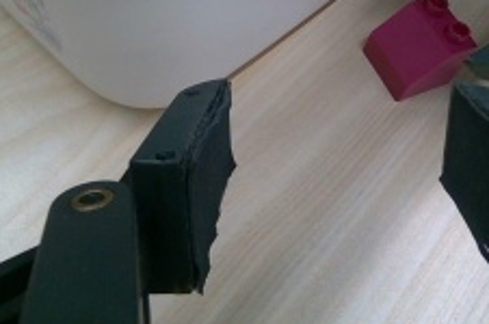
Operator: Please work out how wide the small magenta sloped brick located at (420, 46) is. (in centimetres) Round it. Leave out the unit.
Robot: 4
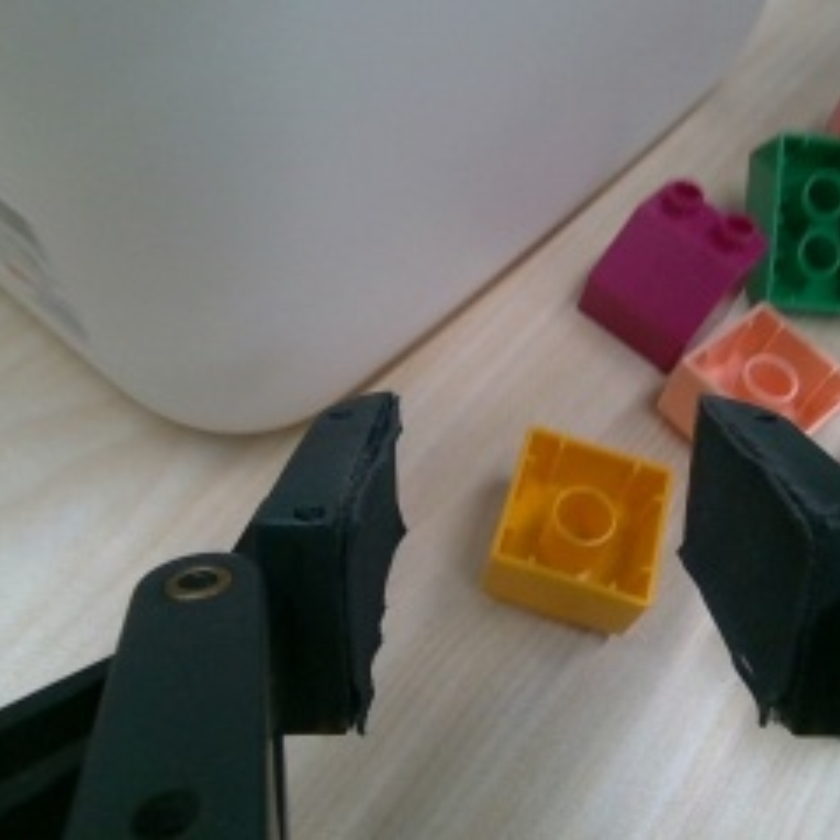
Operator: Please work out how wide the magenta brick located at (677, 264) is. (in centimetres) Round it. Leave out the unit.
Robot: 4
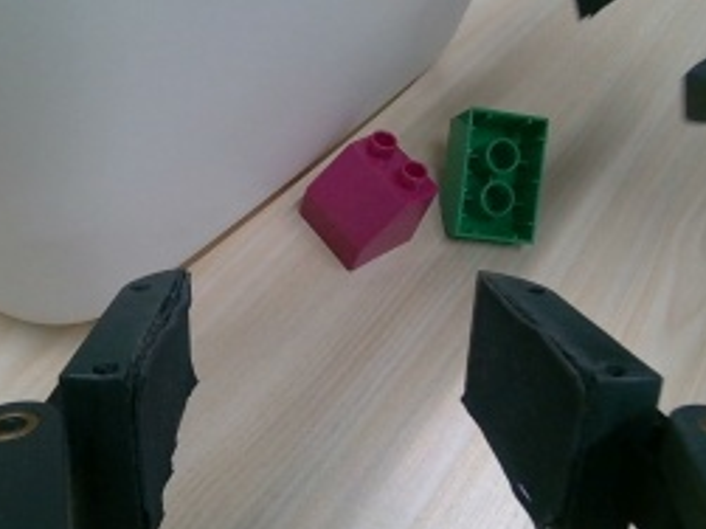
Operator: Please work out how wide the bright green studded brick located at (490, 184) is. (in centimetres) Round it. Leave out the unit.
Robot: 3
